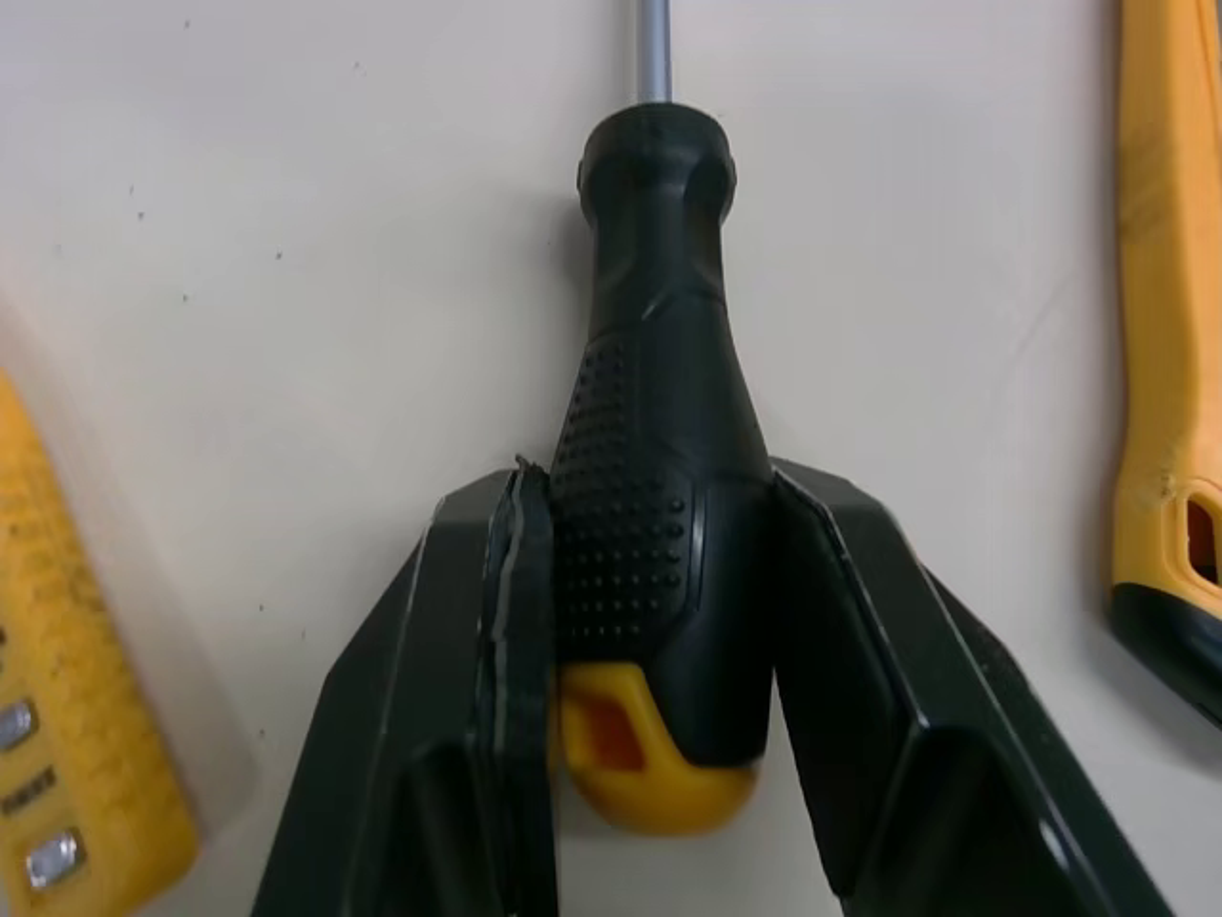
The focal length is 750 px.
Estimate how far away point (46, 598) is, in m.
0.084
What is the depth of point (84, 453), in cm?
10.2
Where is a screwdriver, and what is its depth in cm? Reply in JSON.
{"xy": [659, 469], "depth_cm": 7.9}
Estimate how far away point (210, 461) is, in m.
0.102
